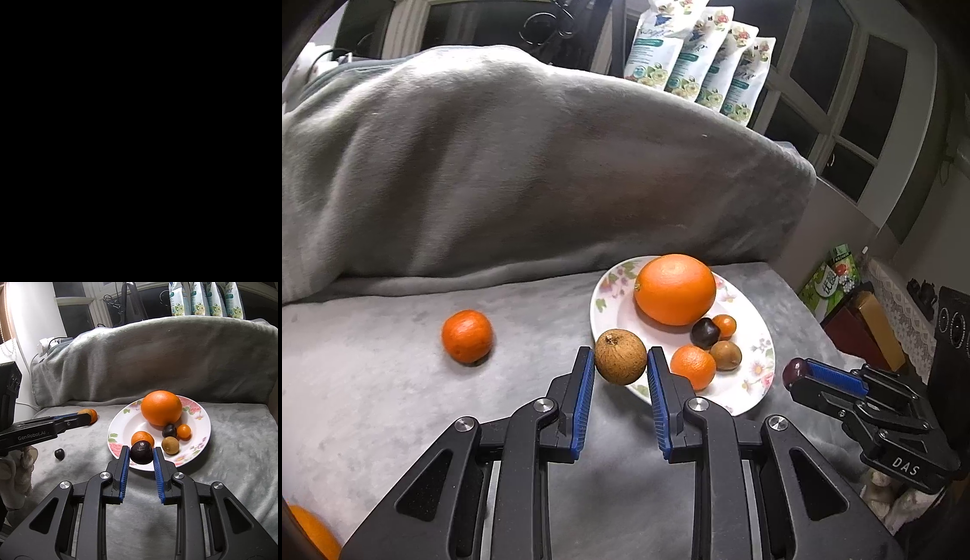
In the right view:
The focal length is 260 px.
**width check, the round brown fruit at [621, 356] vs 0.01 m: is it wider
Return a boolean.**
true

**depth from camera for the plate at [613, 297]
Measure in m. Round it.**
It's about 0.23 m away.

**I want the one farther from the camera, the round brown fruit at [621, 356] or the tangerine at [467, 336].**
The tangerine sits farther back.

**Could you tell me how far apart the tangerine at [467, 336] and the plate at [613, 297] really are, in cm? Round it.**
~13 cm

